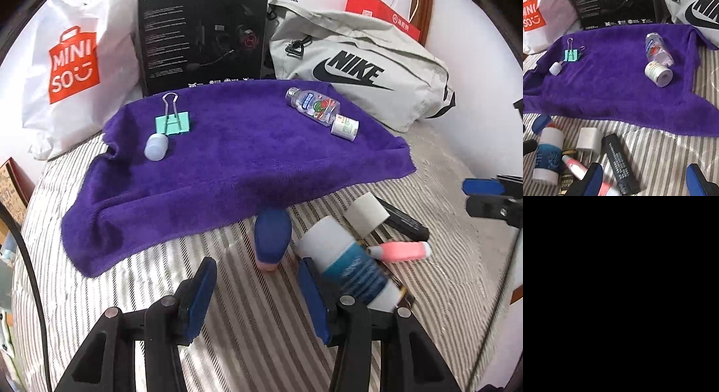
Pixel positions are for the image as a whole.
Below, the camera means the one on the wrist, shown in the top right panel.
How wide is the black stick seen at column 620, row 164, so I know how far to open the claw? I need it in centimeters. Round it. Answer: 2 cm
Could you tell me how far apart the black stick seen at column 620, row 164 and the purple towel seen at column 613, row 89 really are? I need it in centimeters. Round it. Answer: 12 cm
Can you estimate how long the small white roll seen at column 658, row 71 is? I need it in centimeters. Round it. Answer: 4 cm
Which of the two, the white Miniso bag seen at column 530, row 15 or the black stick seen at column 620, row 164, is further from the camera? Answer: the white Miniso bag
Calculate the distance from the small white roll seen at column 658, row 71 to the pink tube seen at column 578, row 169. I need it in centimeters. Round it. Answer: 16 cm
